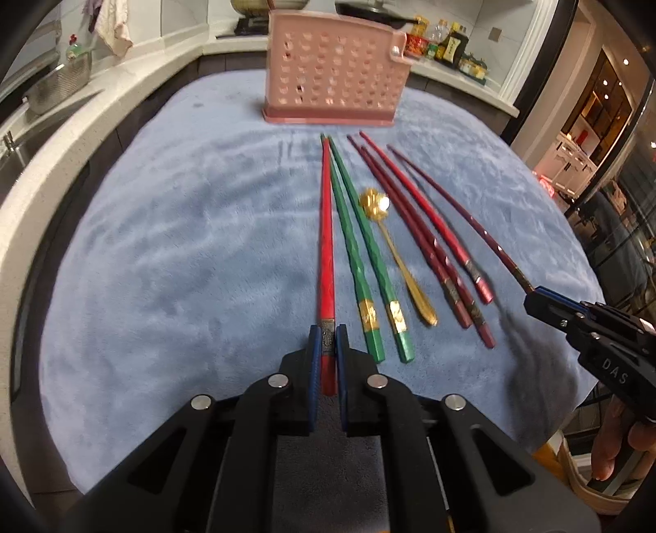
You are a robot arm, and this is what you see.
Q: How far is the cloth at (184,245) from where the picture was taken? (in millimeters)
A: 158 mm
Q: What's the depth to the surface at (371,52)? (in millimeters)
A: 215 mm
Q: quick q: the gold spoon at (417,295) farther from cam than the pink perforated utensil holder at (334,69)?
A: no
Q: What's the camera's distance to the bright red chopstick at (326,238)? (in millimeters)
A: 180 mm
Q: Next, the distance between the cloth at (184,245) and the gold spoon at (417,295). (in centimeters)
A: 16.9 cm
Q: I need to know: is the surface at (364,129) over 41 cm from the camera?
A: no
